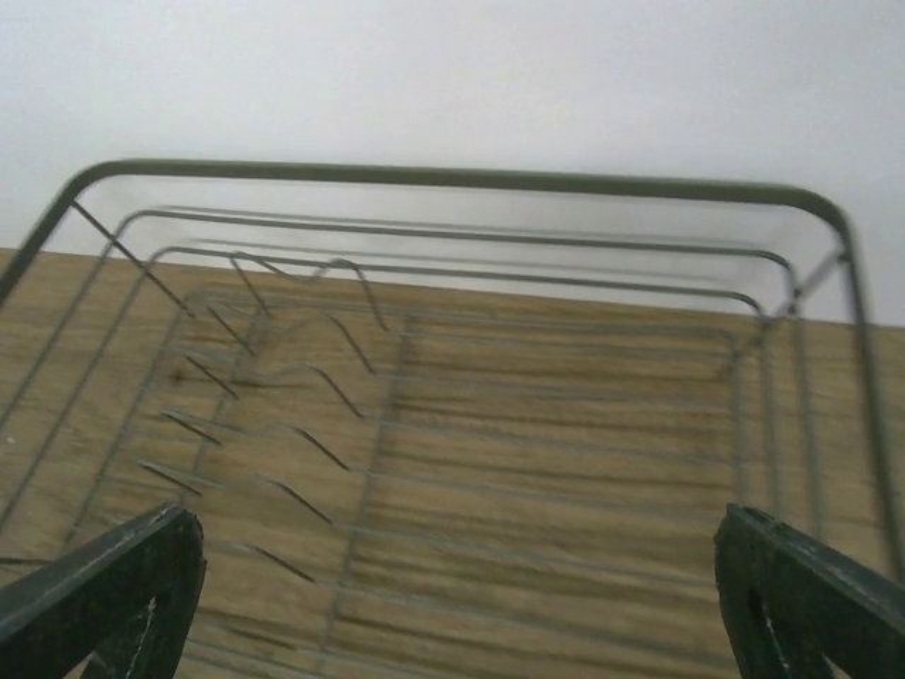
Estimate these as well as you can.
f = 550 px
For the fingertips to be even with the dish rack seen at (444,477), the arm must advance 0.182 m.
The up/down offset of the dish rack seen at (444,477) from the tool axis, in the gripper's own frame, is 0.134 m down.
